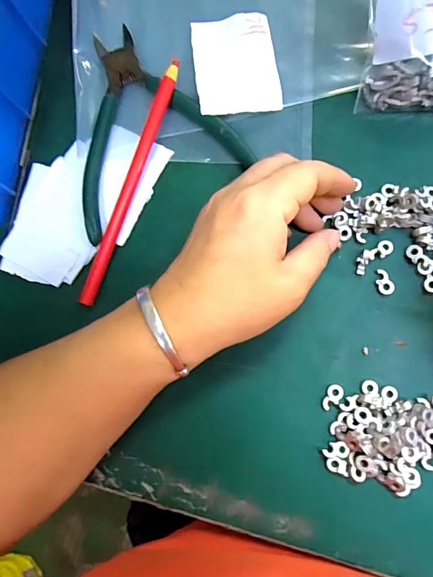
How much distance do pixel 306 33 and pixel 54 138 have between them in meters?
0.19

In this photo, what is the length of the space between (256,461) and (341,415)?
0.06m

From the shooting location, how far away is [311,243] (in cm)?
20.7

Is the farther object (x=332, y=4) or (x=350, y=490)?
(x=332, y=4)

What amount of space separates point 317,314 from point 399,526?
124 millimetres

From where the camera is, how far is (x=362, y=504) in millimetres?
214

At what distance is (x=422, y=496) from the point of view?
0.21 meters

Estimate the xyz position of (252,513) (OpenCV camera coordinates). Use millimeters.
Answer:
(21, 132, 223)

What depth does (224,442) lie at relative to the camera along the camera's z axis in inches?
9.03

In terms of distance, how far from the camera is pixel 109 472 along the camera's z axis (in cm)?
23.2

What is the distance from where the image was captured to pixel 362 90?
24.3cm

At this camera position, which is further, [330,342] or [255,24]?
[255,24]

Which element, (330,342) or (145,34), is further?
(145,34)

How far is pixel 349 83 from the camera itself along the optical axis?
25.1cm

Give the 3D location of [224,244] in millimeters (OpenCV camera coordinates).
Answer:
(4, -20, 175)

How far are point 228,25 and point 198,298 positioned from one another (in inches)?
7.88

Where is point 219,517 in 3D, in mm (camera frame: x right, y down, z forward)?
(2, 135, 224)

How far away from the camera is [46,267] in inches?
9.79

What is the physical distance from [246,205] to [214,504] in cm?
17.5

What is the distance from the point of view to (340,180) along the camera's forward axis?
208 mm

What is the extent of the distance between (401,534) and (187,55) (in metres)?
0.32
